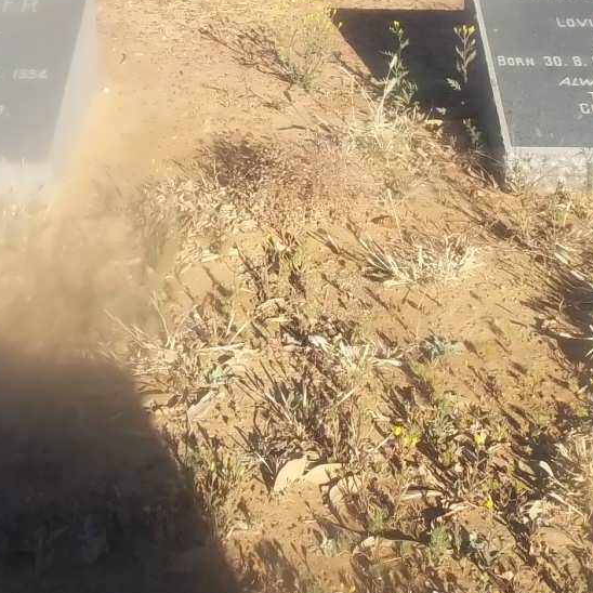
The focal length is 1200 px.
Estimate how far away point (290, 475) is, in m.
1.775
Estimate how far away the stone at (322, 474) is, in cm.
176.6
